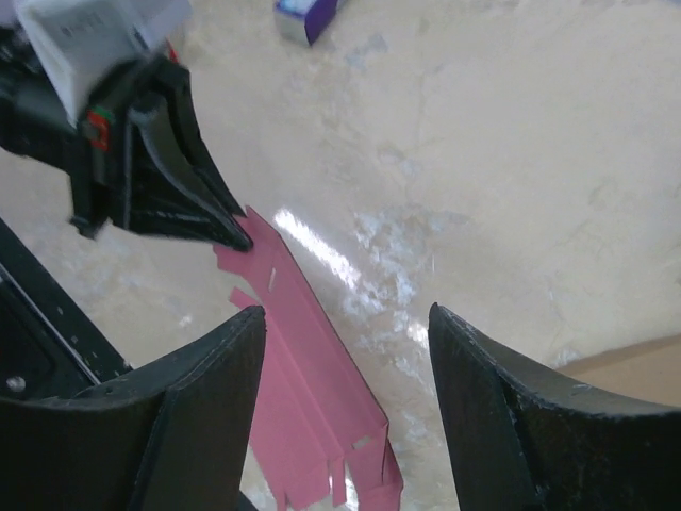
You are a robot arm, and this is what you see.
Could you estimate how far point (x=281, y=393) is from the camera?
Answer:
32.6 centimeters
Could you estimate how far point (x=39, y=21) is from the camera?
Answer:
16.0 centimeters
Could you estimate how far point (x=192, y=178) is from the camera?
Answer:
24.2 centimeters
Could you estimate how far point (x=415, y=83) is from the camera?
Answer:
47.9 centimeters
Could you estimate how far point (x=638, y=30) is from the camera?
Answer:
46.8 centimeters
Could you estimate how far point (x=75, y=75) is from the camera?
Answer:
17.6 centimeters
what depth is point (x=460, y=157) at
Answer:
44.6 centimeters
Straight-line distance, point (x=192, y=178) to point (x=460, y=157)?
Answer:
29.9 centimeters
